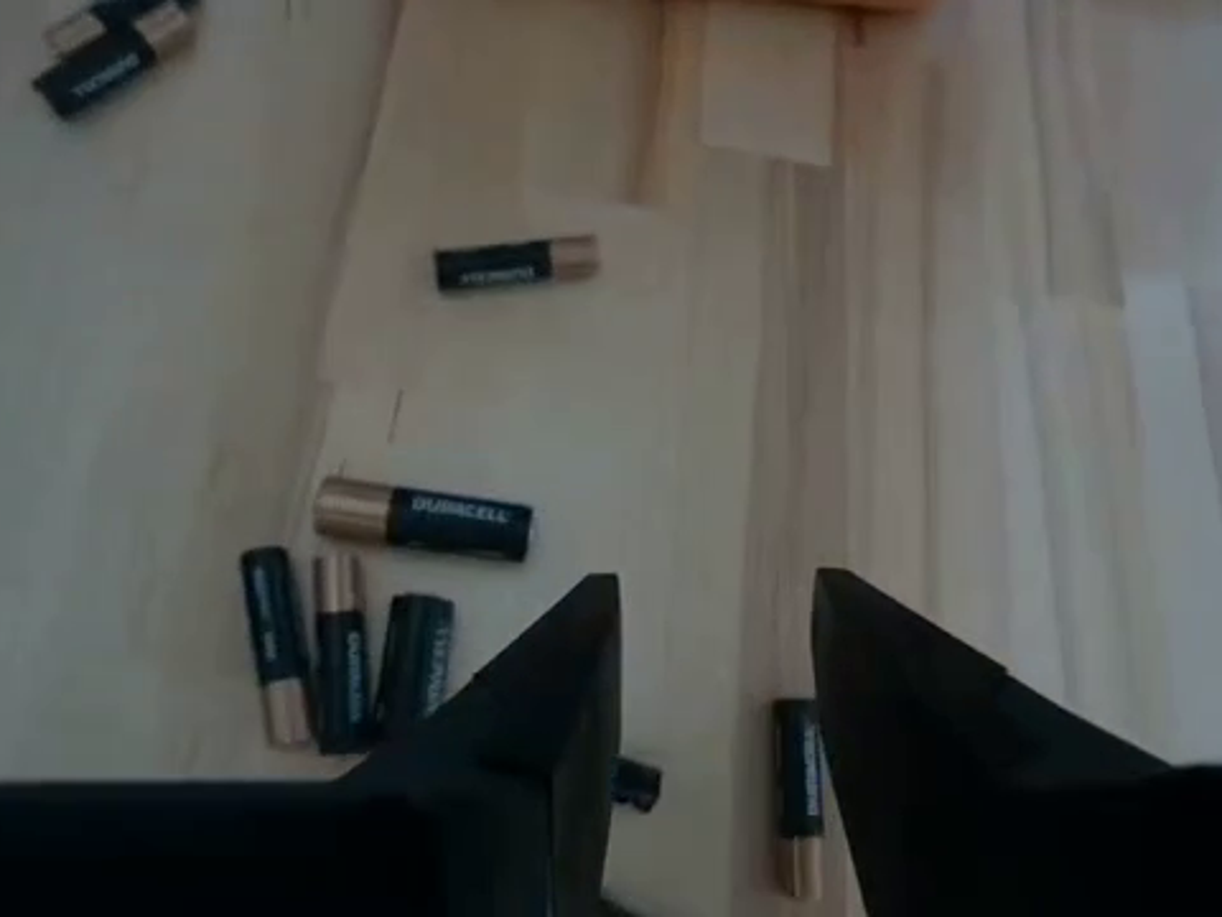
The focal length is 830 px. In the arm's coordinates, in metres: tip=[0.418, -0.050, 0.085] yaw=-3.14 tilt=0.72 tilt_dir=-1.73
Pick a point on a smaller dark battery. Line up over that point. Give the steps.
Smaller dark battery: pixel (416, 666)
Spot straight below the gripper: (604, 675)
Offset right in the picture ≈ -0.042 m
Offset up in the picture ≈ 0.000 m
Picture right, in the arm's axes = (cos(yaw), sin(yaw)) = (cos(-3.14), sin(-3.14)) = (-1.000, -0.002)
Picture up, in the arm's axes = (-sin(yaw), cos(yaw)) = (0.002, -1.000)
Move = offset right · picture right + offset up · picture up = -0.042 · (-1.000, -0.002) + 0.000 · (0.002, -1.000) = (0.042, 0.000) m
Goal = tip + move = (0.418, -0.050) + (0.042, 0.000) = (0.460, -0.050) m
Length of the move = √(0.042² + 0.000²) = 0.042 m
Lined up to begin with (within 0.02 m)? 0.042 ≥ 0.02, so no
